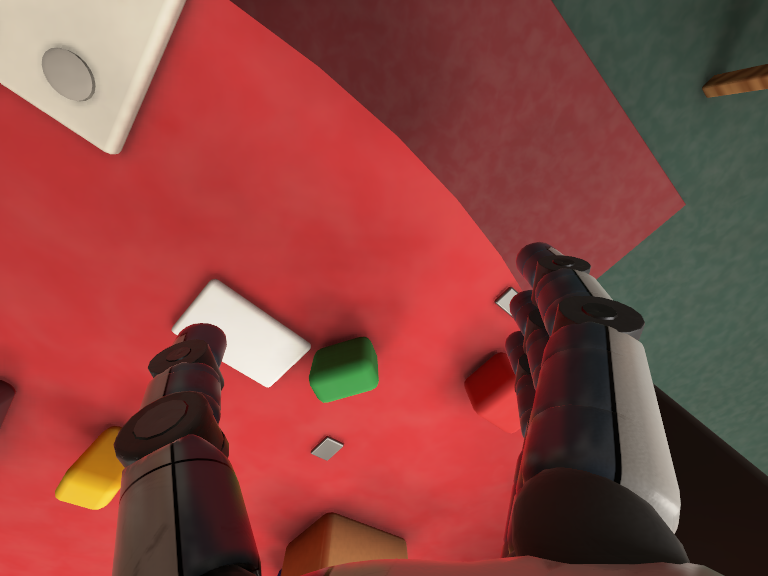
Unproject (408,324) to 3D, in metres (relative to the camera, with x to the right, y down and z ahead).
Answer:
(0.020, 0.030, 0.237)

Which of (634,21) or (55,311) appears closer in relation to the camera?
(55,311)

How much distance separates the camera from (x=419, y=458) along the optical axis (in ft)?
1.028

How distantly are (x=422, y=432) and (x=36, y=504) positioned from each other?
1.379ft

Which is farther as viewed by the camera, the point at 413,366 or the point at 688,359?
the point at 688,359

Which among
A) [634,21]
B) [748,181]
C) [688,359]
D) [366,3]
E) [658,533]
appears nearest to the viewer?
[658,533]

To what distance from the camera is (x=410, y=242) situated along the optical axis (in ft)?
0.677

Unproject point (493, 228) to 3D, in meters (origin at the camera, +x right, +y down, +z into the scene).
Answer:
(0.377, -0.205, 0.988)

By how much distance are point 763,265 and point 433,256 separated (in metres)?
1.734

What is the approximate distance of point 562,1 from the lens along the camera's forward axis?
0.749 meters

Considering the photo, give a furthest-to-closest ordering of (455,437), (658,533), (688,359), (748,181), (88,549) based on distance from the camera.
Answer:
(688,359) > (748,181) > (88,549) > (455,437) > (658,533)

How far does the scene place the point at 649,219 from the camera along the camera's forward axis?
3.308ft

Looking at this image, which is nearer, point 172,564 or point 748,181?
point 172,564

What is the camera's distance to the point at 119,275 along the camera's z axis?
0.204 meters

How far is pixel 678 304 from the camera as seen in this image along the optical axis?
1194mm

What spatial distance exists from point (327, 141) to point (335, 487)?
1.153 ft

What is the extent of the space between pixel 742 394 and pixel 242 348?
2.354m

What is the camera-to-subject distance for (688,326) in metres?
1.248

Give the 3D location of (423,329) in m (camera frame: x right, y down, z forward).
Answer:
(0.033, 0.035, 0.240)

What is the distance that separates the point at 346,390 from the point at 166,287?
152 mm

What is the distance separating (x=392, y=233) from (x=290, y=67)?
0.111 metres

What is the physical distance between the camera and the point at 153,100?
0.529ft

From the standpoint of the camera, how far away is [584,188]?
3.108ft
